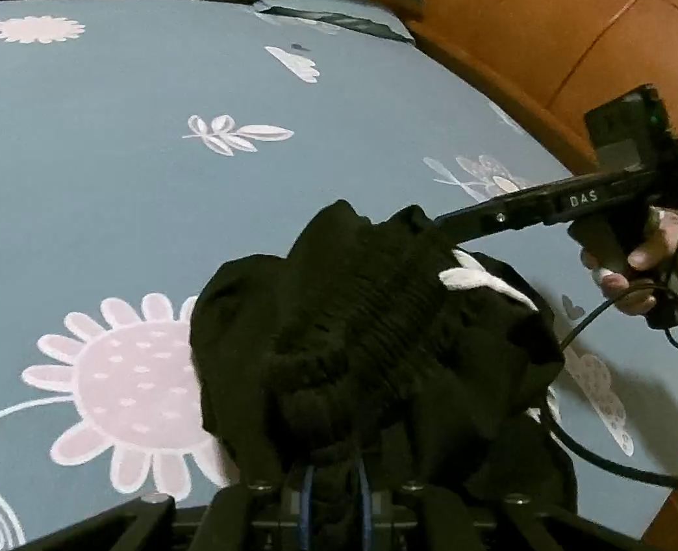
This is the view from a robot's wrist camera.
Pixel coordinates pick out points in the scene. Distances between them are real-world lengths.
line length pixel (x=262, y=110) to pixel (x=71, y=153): 23.8 centimeters
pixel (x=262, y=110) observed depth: 54.2 centimeters
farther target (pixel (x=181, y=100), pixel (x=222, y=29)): Pixel (x=222, y=29)
